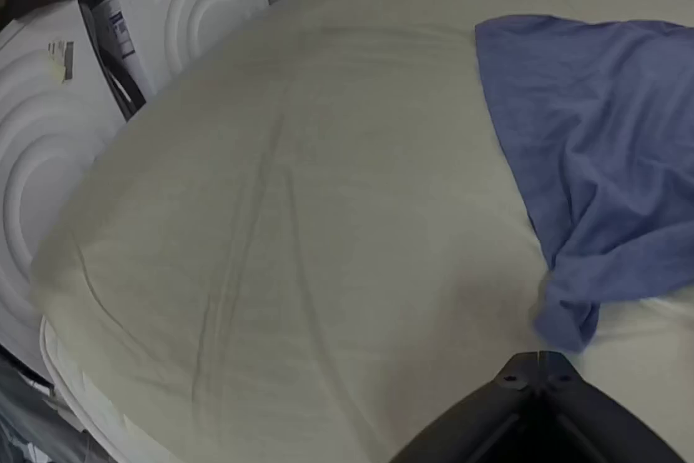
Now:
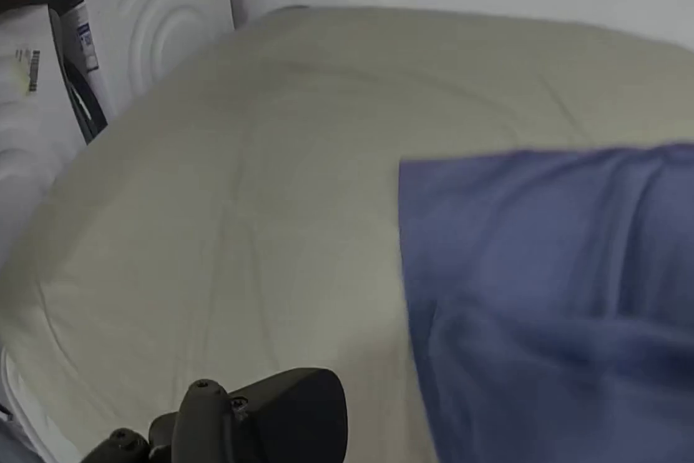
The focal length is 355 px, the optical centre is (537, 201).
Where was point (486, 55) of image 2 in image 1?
[523, 10]
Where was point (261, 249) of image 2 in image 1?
[299, 190]
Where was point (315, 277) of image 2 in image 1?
[352, 212]
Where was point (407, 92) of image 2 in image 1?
[445, 44]
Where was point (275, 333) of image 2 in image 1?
[309, 266]
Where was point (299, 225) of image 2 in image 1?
[338, 166]
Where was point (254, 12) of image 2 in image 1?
out of view
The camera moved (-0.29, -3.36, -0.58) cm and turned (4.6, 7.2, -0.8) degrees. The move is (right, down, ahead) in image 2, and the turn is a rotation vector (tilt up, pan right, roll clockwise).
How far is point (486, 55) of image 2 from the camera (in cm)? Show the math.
In image 1: (523, 10)
Lens distortion: too large to triangulate
Depth by eye ~ 61.8 cm
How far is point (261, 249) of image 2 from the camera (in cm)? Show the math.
In image 1: (299, 190)
Lens distortion: too large to triangulate
Depth by eye ~ 24.2 cm
